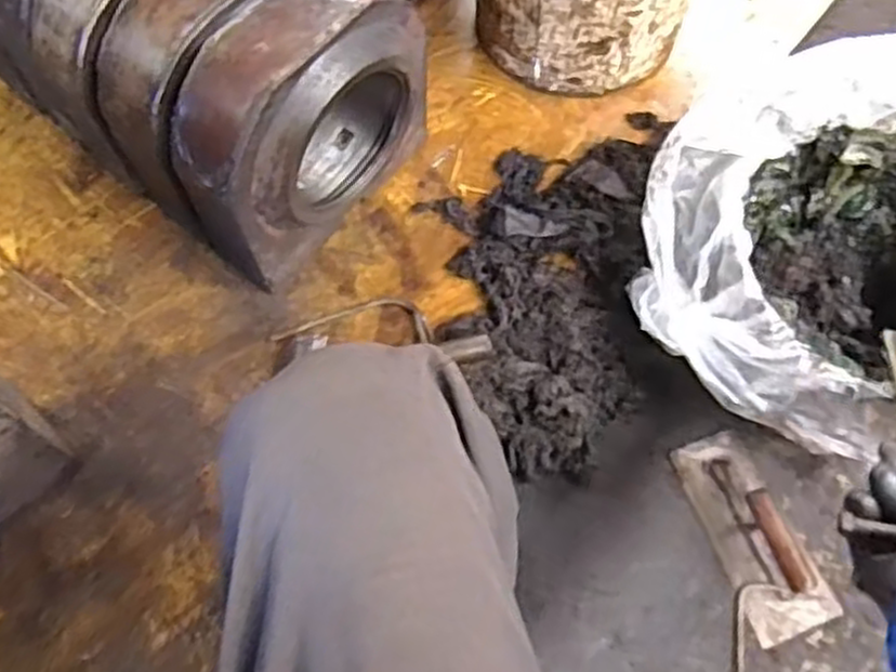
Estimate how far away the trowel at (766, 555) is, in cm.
80.7
